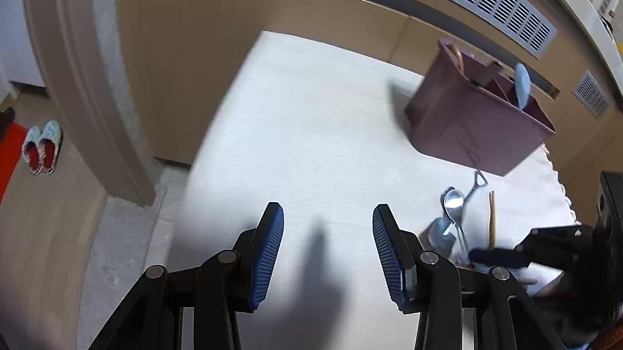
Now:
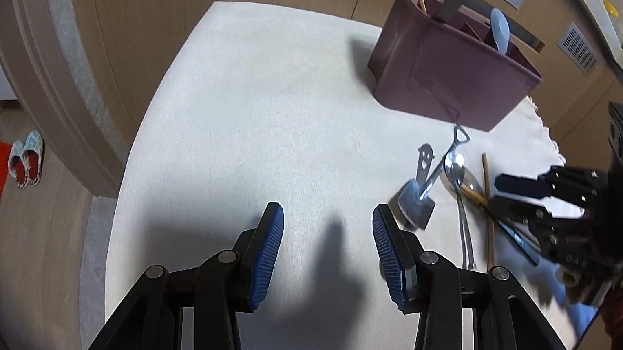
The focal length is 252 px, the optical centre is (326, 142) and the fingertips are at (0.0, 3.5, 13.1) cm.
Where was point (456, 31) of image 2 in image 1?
[489, 93]
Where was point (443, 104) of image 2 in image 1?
[467, 151]
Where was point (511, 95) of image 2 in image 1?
[526, 146]
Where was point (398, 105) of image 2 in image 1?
[430, 151]
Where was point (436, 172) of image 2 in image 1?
[458, 212]
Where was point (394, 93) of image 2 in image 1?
[428, 140]
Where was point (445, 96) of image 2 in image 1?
[469, 144]
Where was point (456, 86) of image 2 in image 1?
[481, 138]
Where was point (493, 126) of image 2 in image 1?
[508, 172]
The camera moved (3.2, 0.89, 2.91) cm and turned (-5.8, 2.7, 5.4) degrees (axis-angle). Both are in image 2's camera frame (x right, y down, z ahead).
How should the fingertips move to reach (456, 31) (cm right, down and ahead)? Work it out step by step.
In image 1: (489, 93)
Lens distortion: too large to triangulate
Depth ~ 16.5 cm
Right of the camera ~ 10.3 cm
Down from the camera ~ -8.8 cm
Offset = (right, down, depth) - fingertips = (10.3, -8.8, 16.5) - (0.0, 3.5, 13.1) = (10.3, -12.3, 3.4) cm
Between the fingers? no
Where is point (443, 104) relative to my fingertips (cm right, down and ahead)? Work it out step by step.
In image 1: (467, 151)
Lens distortion: too large to triangulate
Depth ~ 23.8 cm
Right of the camera ~ 12.1 cm
Down from the camera ~ -3.9 cm
Offset = (right, down, depth) - fingertips = (12.1, -3.9, 23.8) - (0.0, 3.5, 13.1) = (12.1, -7.4, 10.7) cm
Between the fingers? no
